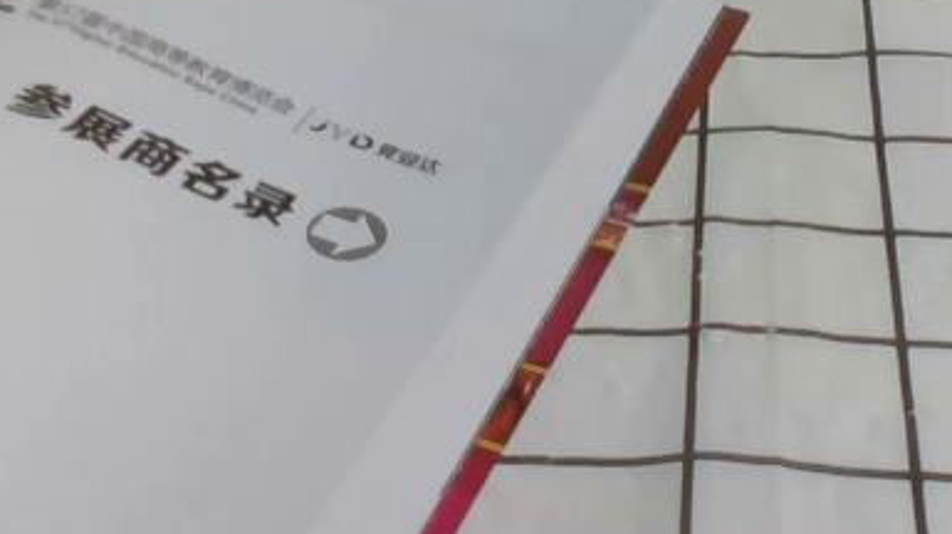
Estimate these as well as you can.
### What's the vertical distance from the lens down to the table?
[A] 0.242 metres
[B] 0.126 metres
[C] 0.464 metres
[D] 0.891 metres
[A]

